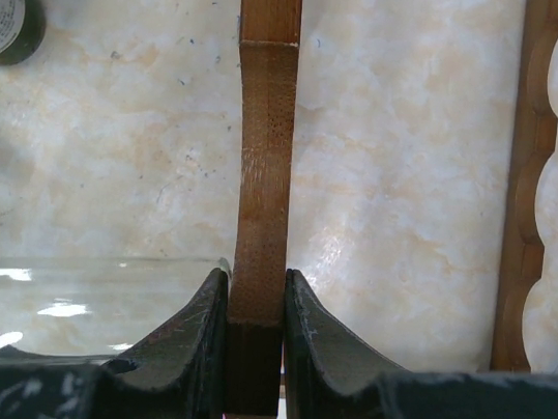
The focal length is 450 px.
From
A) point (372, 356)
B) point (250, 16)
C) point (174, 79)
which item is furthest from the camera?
point (174, 79)

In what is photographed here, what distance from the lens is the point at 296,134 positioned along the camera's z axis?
0.372 metres

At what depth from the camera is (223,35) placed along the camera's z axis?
1.199 feet

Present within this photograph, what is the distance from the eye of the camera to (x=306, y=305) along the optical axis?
4.31 inches

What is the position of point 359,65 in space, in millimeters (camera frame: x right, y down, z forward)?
(66, -117, 370)

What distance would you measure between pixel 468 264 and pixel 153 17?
0.333 m

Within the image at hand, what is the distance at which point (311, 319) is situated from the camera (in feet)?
0.327

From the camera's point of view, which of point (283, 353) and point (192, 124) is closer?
point (283, 353)

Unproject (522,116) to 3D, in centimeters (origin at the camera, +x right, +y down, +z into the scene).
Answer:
(19.8, -7.5, 36.7)

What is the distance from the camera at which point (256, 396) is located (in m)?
0.123

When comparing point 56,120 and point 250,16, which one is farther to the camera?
point 56,120

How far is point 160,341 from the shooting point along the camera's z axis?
8.7cm

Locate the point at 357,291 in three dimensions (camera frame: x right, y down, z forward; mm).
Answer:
(67, 70, 382)

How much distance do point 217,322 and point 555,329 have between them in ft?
1.288

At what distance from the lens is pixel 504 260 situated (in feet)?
1.246

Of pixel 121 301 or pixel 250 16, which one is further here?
pixel 121 301

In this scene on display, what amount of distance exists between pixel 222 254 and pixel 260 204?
0.833 ft

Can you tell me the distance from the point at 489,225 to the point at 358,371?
0.351 metres

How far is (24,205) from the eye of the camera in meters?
0.371

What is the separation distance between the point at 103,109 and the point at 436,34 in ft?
0.921

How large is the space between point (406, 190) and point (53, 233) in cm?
29.9

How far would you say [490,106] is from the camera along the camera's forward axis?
374 mm

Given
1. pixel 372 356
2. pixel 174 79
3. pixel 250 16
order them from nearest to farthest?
pixel 372 356 → pixel 250 16 → pixel 174 79
